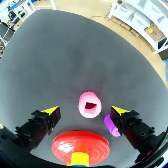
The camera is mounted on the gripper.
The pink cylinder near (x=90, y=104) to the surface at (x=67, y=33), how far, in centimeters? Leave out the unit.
17.8
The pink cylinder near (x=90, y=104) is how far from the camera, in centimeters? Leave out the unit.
10.7
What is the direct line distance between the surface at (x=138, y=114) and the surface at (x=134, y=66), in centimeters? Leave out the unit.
14.1
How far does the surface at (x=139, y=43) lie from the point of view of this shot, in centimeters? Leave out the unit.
84.2
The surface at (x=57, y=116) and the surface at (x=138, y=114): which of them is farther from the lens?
surface at (x=57, y=116)
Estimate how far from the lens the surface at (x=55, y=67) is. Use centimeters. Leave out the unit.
15.7
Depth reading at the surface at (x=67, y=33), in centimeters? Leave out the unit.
15.7
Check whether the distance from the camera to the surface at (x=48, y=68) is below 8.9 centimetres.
no
